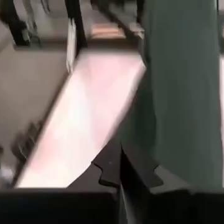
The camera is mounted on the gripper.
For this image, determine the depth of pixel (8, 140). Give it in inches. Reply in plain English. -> The depth of pixel (8, 140) is 57.5 inches.
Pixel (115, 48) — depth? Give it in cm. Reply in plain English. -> The distance between the lens and pixel (115, 48) is 65.4 centimeters.
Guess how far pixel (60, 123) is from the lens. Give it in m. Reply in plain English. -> In this image, the depth of pixel (60, 123) is roughly 0.485 meters.
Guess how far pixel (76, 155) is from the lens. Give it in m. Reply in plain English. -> Relative to the camera, pixel (76, 155) sits at a depth of 0.428 meters.
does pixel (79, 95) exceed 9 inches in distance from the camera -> Yes
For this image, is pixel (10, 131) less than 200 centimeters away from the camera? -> Yes
